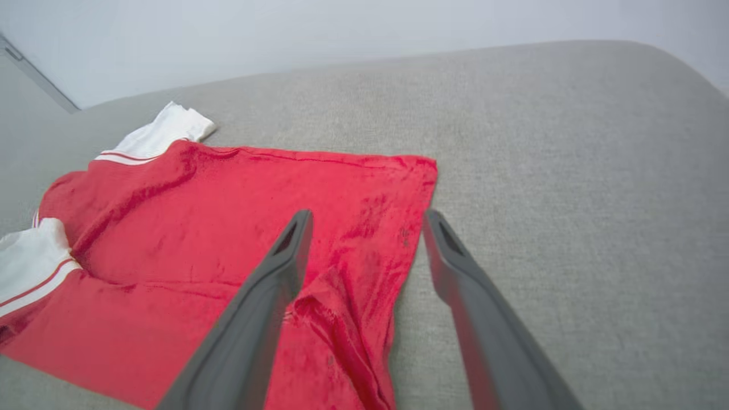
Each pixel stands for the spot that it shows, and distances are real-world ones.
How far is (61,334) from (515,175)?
15.71 inches

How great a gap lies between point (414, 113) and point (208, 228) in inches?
9.14

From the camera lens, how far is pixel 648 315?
0.513ft

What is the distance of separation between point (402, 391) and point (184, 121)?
40.1 centimetres

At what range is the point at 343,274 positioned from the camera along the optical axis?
190 millimetres

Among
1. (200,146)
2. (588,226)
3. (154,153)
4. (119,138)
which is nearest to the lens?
(588,226)

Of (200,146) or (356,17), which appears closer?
(200,146)

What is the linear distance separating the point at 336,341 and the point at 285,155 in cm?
19.0

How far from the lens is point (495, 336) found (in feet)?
0.20

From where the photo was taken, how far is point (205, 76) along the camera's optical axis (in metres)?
0.68

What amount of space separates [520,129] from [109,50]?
0.94 metres

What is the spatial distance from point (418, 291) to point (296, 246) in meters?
0.12

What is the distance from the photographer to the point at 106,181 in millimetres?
321

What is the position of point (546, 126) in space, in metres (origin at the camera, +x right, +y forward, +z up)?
(0.172, 0.256, 0.071)

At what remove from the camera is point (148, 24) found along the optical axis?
60.1cm

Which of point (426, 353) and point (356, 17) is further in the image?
point (356, 17)

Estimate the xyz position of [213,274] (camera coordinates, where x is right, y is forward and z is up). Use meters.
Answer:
(-0.118, 0.219, -0.058)

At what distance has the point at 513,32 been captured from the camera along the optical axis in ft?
1.68

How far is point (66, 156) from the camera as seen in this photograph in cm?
39.9

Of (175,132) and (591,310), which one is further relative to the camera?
(175,132)

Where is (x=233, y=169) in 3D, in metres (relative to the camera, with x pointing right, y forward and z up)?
(-0.134, 0.287, 0.034)

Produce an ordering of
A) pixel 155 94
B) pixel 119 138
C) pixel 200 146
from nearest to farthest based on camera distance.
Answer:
pixel 200 146
pixel 119 138
pixel 155 94

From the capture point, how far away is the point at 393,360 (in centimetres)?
16.8
